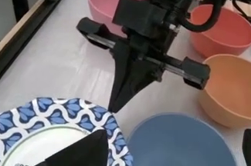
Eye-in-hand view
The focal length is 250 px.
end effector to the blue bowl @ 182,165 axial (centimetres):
22.9
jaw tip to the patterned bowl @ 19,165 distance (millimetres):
277
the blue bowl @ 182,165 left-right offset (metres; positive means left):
-0.035
